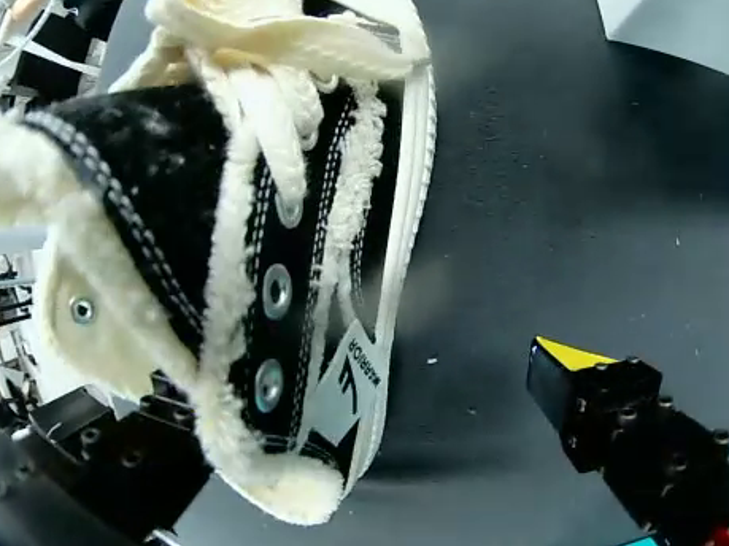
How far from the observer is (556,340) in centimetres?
13.1

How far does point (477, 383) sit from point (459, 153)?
0.10 metres

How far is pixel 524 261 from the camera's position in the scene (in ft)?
0.42

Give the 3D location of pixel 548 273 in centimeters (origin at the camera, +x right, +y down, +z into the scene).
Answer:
(7.8, 0.2, 12.7)

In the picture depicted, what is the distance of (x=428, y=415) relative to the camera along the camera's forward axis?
15.2 centimetres

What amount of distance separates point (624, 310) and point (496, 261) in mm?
70

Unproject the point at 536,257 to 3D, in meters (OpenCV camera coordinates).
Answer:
(0.071, -0.005, 0.127)

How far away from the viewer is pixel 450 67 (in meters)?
0.12

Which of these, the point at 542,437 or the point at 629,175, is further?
the point at 542,437

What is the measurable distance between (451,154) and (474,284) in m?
0.06

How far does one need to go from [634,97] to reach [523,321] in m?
0.12

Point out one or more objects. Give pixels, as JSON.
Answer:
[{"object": "shoe", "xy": [240, 216]}]

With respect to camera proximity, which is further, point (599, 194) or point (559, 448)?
point (559, 448)

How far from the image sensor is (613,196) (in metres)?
0.11

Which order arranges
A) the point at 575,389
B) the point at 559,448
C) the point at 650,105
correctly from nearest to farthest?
1. the point at 575,389
2. the point at 650,105
3. the point at 559,448

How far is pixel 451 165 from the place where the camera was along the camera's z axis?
0.13 meters

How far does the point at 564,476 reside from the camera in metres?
0.14

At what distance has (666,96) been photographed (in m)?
0.09
